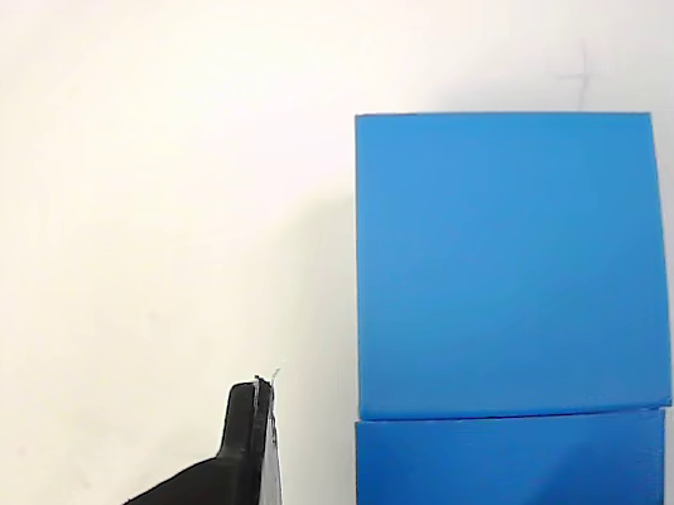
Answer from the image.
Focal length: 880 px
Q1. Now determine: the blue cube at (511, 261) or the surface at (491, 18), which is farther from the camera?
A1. surface at (491, 18)

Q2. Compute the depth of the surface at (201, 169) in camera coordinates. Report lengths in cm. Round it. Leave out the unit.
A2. 20

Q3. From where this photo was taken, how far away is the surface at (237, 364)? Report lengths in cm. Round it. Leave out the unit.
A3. 20

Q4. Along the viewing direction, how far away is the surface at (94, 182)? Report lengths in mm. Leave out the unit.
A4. 207

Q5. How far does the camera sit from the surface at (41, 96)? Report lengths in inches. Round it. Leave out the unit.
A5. 8

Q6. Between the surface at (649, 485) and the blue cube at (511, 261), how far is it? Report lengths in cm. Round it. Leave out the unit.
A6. 5

